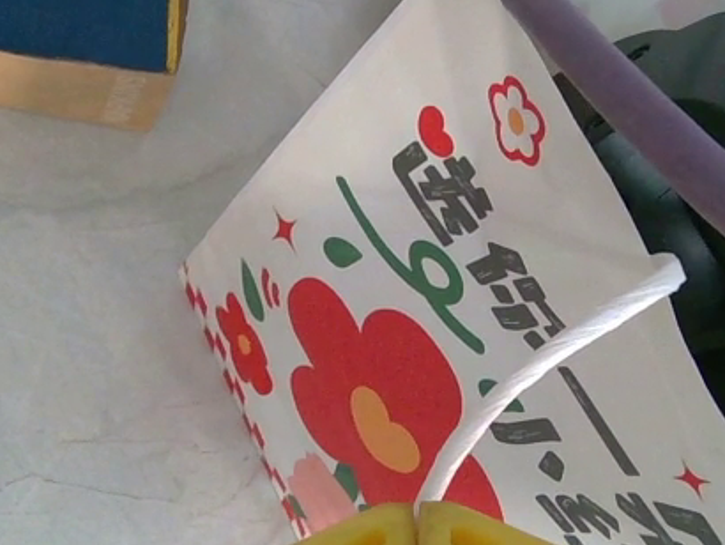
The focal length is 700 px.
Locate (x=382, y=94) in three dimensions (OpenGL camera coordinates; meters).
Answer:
(0.005, 0.039, -0.152)

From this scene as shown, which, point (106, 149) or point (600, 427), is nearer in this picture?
point (600, 427)

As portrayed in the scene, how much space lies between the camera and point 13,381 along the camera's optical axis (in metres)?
0.303

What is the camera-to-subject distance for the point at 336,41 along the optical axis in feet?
1.427

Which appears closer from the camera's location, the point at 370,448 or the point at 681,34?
the point at 681,34

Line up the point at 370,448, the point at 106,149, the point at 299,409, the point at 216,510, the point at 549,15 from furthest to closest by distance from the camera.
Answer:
the point at 106,149 > the point at 216,510 > the point at 299,409 > the point at 370,448 > the point at 549,15

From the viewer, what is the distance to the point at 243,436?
1.122 ft

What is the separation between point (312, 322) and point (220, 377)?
142 millimetres

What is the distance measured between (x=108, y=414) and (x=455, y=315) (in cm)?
21.5

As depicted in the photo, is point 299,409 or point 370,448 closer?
point 370,448

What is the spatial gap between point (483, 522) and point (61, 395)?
272 mm

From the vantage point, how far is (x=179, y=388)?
334 millimetres

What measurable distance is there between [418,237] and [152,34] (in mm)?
224

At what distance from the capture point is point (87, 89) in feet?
1.035

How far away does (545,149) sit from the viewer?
118 millimetres

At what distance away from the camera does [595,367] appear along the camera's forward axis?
124 mm

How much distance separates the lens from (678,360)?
108 millimetres

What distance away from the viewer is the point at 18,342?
0.307m

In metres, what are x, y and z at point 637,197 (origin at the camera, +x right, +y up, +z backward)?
(0.056, 0.015, -0.137)

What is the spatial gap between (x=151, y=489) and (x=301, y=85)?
0.236 m

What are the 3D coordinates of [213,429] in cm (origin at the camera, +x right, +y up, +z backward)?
(-7.1, -7.5, -33.6)

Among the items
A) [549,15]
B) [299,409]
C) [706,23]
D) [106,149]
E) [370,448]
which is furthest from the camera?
[106,149]

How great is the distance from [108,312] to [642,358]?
0.270 meters
